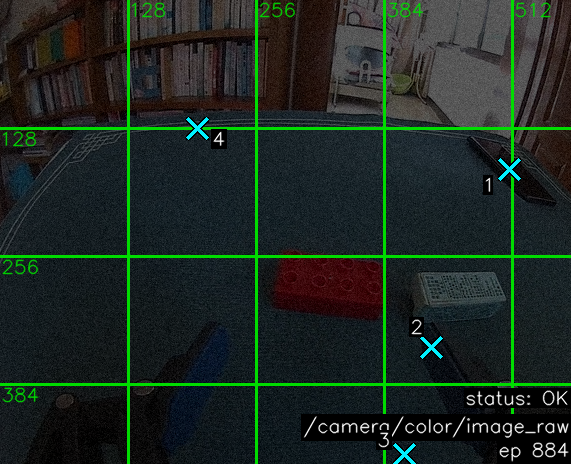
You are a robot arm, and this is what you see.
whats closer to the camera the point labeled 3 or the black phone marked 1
The point labeled 3

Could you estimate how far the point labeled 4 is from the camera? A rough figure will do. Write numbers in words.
Thirty-seven centimetres

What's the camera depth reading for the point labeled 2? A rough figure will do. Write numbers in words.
Ten centimetres

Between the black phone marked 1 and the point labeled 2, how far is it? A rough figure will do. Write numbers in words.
Thirty-seven centimetres

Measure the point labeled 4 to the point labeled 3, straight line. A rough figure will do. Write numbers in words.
Forty centimetres

